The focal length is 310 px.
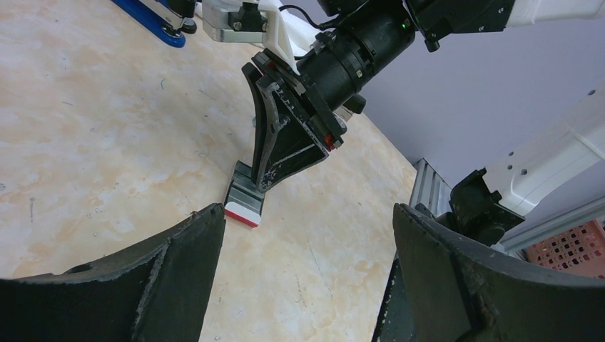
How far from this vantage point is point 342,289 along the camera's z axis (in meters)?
0.340

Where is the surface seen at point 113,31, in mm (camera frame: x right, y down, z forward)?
(-220, -158, 346)

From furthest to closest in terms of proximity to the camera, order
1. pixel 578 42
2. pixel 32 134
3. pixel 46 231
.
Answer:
pixel 578 42 > pixel 32 134 > pixel 46 231

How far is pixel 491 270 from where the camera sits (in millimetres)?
72

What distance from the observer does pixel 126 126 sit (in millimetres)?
285

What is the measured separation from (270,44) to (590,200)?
81.8cm

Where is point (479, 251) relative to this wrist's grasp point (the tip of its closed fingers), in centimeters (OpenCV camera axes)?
(5.0, 0.4, -6.0)

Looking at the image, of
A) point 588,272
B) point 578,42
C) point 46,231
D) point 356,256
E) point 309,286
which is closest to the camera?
point 46,231

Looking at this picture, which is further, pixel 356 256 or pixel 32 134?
pixel 356 256

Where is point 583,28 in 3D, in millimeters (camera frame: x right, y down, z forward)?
(504, -261, 558)

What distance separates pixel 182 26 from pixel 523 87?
0.652m

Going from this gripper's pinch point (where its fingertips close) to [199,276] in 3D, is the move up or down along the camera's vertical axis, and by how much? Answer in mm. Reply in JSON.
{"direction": "down", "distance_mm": 20}

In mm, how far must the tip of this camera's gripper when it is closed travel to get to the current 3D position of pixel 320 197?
264

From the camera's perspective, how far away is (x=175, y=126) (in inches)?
12.72

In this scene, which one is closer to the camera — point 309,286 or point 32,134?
point 32,134

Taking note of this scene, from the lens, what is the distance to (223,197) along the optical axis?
1.017 ft

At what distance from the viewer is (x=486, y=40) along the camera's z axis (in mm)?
622

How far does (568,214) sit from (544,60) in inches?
14.17

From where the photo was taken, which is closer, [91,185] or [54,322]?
[54,322]

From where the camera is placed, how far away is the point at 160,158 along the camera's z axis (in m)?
0.288

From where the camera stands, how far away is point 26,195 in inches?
8.06

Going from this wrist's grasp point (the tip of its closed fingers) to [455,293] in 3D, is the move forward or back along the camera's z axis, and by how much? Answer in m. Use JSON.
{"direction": "back", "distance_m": 0.063}

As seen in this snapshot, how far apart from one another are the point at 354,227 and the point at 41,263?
0.327m

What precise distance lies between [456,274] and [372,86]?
71.1 centimetres

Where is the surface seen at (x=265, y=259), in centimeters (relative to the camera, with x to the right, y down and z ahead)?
(-4.0, 8.6, 29.8)

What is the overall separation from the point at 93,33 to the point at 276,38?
235mm

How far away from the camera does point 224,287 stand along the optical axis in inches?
10.07
